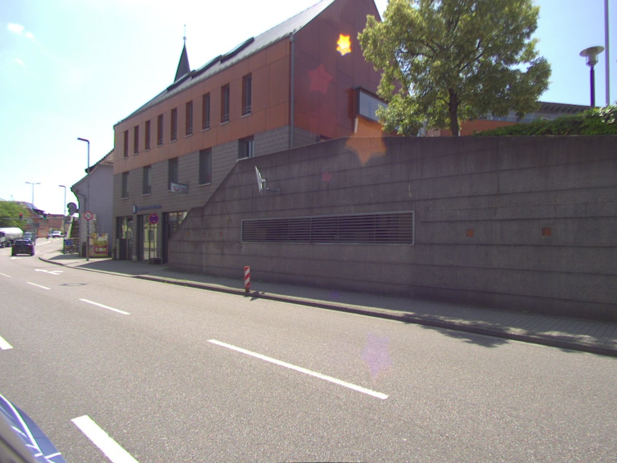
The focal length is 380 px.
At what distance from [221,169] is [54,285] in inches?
333

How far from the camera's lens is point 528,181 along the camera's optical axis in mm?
7429

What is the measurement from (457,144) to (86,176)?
132 ft

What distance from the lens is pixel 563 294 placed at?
700 centimetres

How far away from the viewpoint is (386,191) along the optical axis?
384 inches

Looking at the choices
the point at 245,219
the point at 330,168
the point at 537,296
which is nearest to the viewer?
the point at 537,296

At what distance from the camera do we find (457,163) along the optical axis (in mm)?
8456

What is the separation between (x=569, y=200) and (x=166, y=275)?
564 inches

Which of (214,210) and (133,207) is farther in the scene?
(133,207)

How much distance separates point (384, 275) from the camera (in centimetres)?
976

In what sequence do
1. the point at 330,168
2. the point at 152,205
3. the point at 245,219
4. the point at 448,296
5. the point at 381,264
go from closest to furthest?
the point at 448,296, the point at 381,264, the point at 330,168, the point at 245,219, the point at 152,205

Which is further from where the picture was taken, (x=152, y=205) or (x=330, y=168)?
(x=152, y=205)

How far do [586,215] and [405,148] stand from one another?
412 cm

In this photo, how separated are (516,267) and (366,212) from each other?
12.9ft

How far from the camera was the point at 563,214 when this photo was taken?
7.02 metres

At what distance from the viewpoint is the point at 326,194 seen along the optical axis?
36.8ft

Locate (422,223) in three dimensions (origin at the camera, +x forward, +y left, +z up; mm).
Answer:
(9047, -2719, 196)

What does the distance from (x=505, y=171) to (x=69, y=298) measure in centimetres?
1053

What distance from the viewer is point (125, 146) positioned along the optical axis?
1088 inches

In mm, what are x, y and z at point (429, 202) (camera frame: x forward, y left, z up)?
(8935, -2847, 668)

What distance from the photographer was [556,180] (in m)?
7.07

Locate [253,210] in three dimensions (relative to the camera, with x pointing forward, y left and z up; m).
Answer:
(13.67, 1.91, 0.74)

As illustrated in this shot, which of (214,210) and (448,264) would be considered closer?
(448,264)
